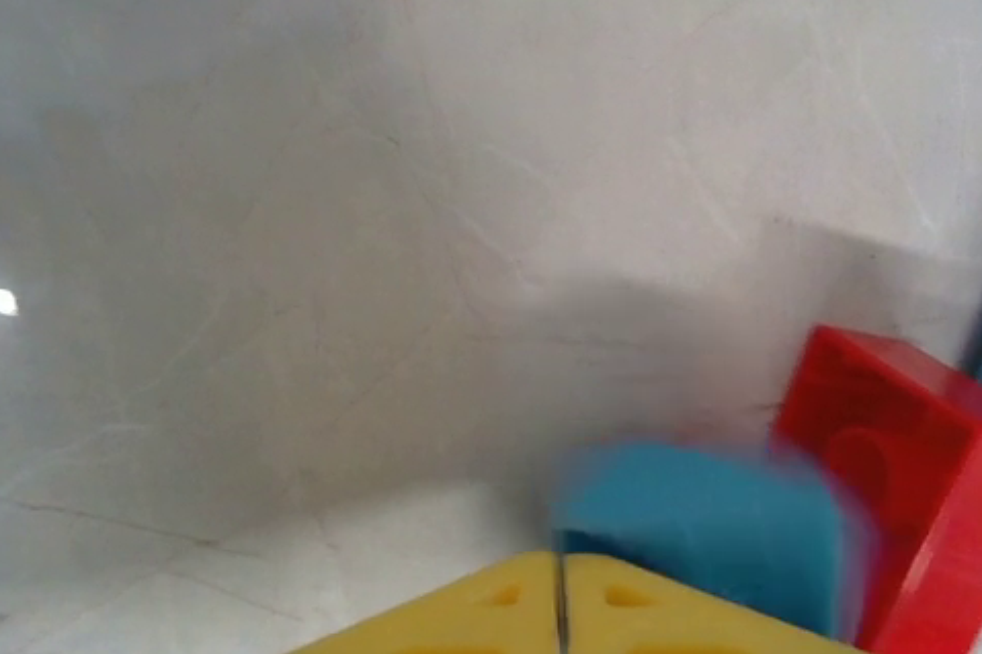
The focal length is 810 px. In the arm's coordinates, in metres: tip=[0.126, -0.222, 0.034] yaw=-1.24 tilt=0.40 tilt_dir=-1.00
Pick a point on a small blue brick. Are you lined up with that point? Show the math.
Small blue brick: pixel (747, 534)
Where the gripper would land: (506, 500)
Error right in the image ≈ 0.021 m
Error up in the image ≈ 0.008 m (measured in the arm's xy plane; from this camera angle, the point appears below the landing spot)
Image right, in the arm's axes = (cos(yaw), sin(yaw)) = (cos(-1.24), sin(-1.24)) = (0.325, -0.946)
Image up, in the arm's axes = (-sin(yaw), cos(yaw)) = (0.946, 0.325)
Move = error right * image right + error up * image up = 0.021 * (0.325, -0.946) + 0.008 * (0.946, 0.325) = (0.014, -0.017) m
New position = tip + move = (0.126, -0.222) + (0.014, -0.017) = (0.140, -0.239) m
Distance to move = sqrt(0.014^2 + (-0.017)^2) = 0.022 m
Lined up (within 0.02 m)? 0.022 >= 0.02, so no
